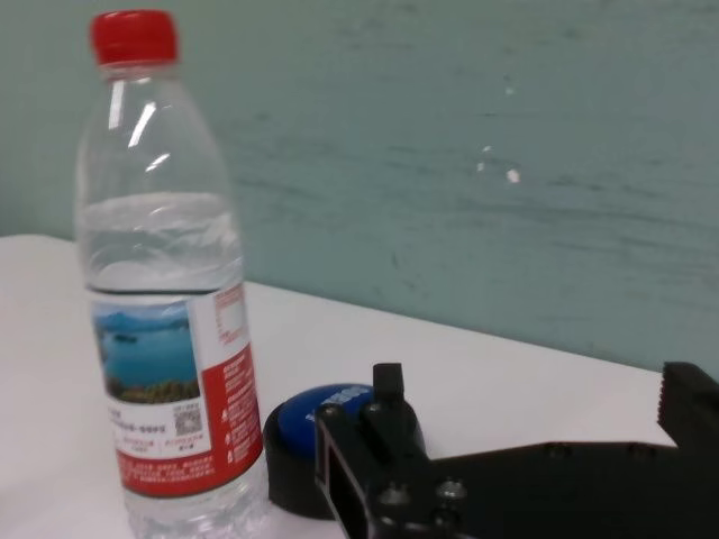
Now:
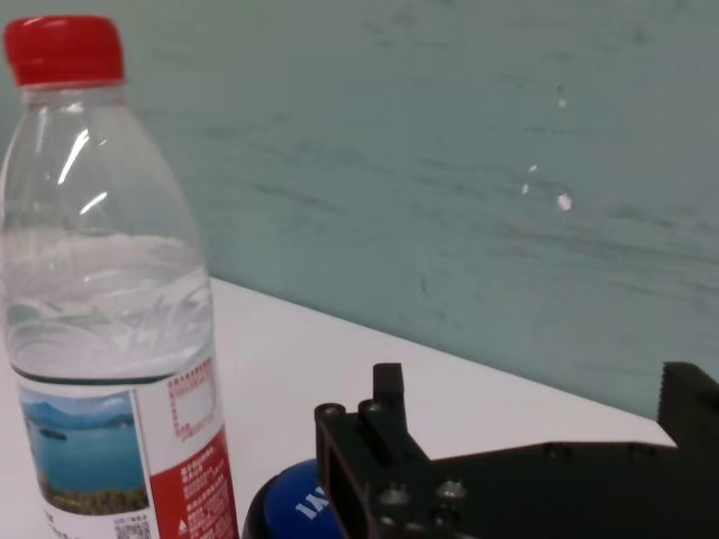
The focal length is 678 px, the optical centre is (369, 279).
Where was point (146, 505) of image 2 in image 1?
[198, 395]
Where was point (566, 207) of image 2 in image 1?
[515, 180]
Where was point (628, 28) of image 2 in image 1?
[561, 29]
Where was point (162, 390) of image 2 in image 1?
[210, 301]
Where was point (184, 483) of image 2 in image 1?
[226, 379]
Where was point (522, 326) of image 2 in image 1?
[481, 288]
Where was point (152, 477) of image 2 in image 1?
[202, 372]
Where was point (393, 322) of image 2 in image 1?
[366, 294]
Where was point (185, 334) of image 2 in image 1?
[226, 259]
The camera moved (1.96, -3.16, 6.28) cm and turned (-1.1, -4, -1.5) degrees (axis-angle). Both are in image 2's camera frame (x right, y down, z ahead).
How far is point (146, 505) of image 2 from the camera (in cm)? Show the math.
Match in image 1: (198, 395)
Lens distortion: small
Without the rotation = (198, 395) rotated by (1.1, 4, 1.5) degrees = (245, 376)
Disparity in y = 376 - 505 = -129 px
Pixels from centre = 376 - 279 = 97 px
Depth = (focal length · move down - pixels from centre · move ahead) / disparity = (678 · (-3.16) - 97 · 6.28) / (-129) = (-2142.48 - 609.16) / (-129) = -2751.64 / (-129) = 21.3 cm
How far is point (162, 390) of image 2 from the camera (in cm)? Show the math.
Match in image 1: (210, 301)
Lens distortion: small
Without the rotation = (210, 301) rotated by (1.1, 4, 1.5) degrees = (259, 284)
Disparity in y = 284 - 390 = -106 px
Pixels from centre = 284 - 279 = 5 px
Depth = (focal length · move down - pixels from centre · move ahead) / disparity = (678 · (-3.16) - 5 · 6.28) / (-106) = (-2142.48 - 31.4) / (-106) = -2173.88 / (-106) = 20.5 cm
